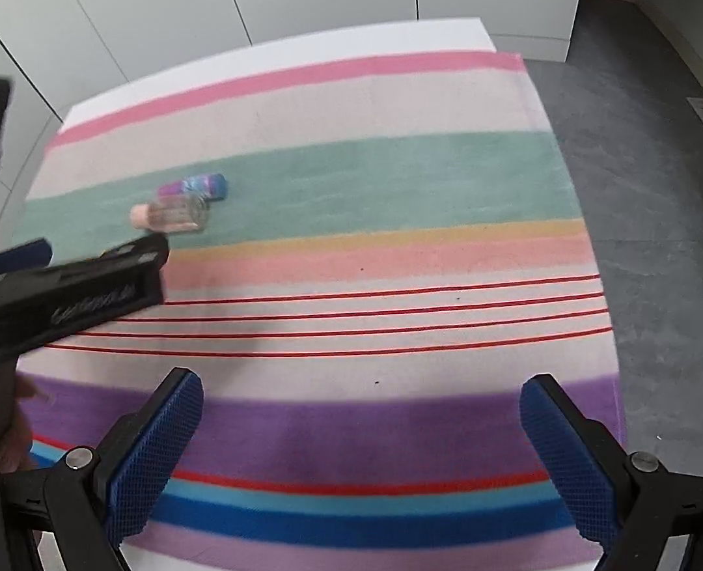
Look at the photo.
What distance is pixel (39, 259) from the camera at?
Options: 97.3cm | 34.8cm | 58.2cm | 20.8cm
20.8cm
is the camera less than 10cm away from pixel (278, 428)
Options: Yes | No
No
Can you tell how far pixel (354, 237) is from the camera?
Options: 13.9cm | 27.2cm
27.2cm
